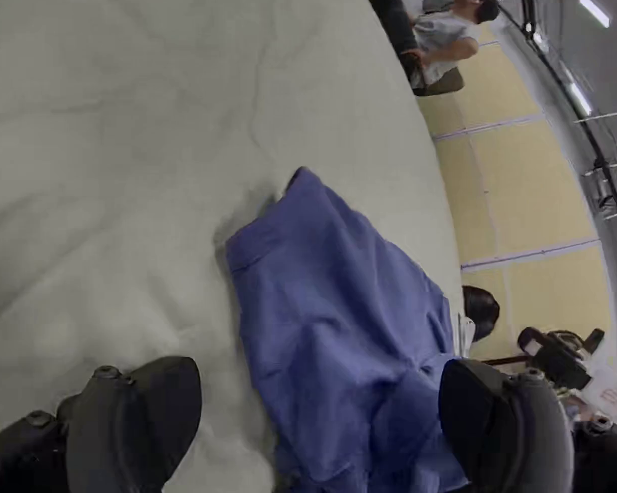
The 3D distance between the surface at <240, 149> and the surface at <463, 300> comes to 1347 millimetres.
The distance between the lens and the surface at <541, 156> is 1433 millimetres.
The surface at <463, 300> appears at a camera distance of 1208 millimetres.
The surface at <240, 149> lies at roughly 141 millimetres from the camera.
The camera is separated from the surface at <119, 287> by 82 millimetres.
From the surface at <436, 221> to the surface at <119, 287> it is 805 millimetres.
The range from the camera to the surface at <180, 326> is 100 millimetres.
The camera is separated from the surface at <484, 244> by 1523 millimetres.
